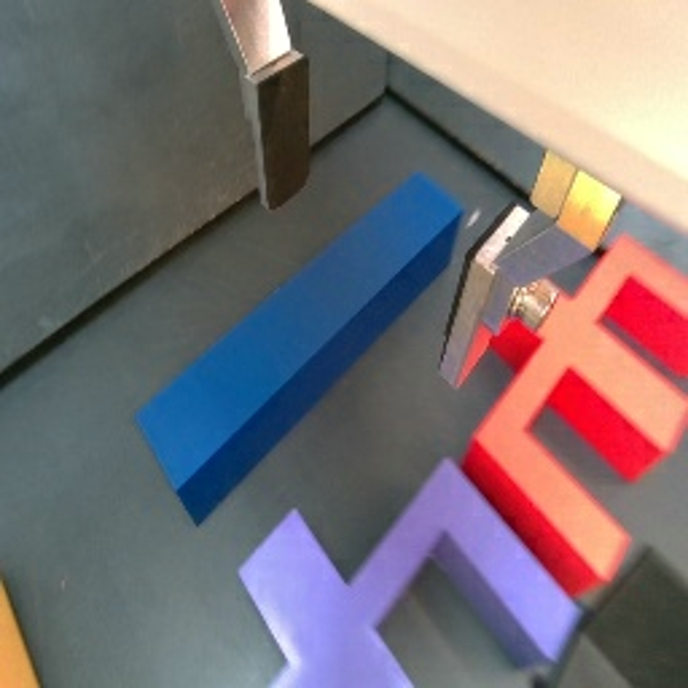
Prompt: As seen in the photo, which lies farther from the camera: the point at [407, 197] or the point at [20, 579]?
Response: That's the point at [407, 197].

Prompt: distance camera the point at [517, 162]
Response: Maybe 315 mm.

Prompt: In this image, is the point at [315, 133] over 700 mm away from the camera? Write 1 for yes and 0 for no.
Response: 0

Prompt: Work out how far the point at [409, 651] is from the camera's viewpoint.
Response: The depth is 184 mm.

